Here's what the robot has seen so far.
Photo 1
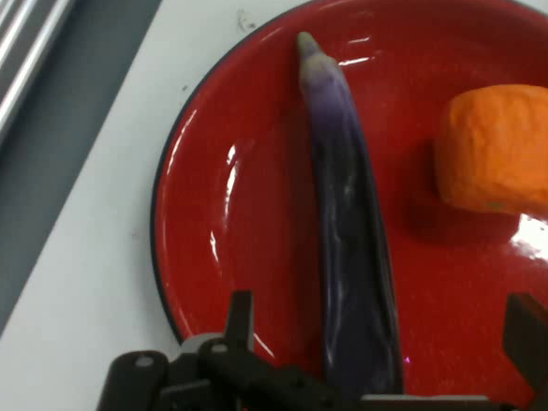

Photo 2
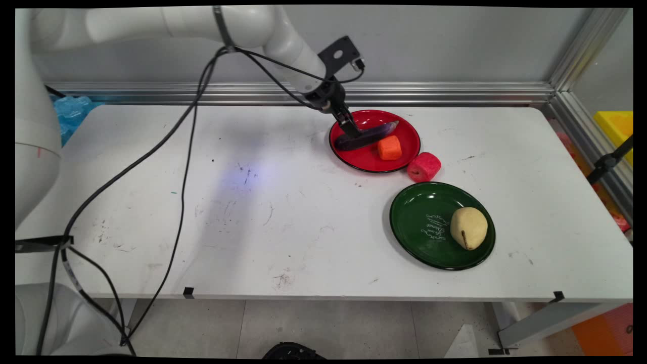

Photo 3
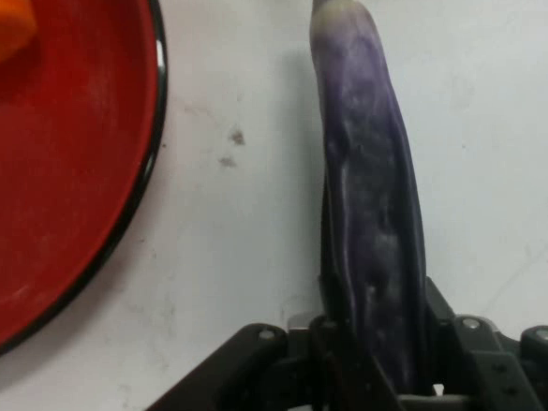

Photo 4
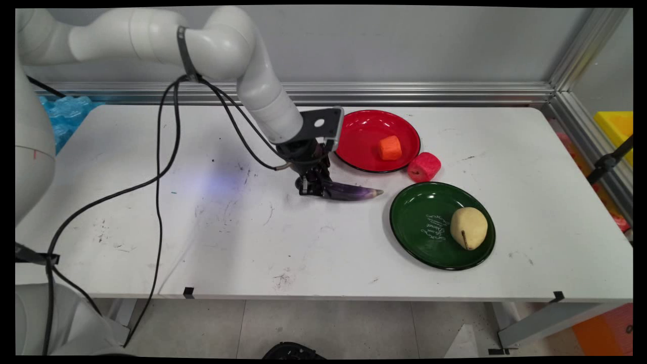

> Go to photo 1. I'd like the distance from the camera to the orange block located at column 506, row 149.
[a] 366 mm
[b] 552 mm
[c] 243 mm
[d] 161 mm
c
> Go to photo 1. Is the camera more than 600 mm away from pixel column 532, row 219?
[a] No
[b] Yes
a
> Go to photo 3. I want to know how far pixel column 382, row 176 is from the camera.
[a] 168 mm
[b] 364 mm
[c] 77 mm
a
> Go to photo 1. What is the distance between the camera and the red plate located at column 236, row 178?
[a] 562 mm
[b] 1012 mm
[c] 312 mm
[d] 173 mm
c
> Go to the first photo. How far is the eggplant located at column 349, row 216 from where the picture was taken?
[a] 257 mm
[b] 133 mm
a
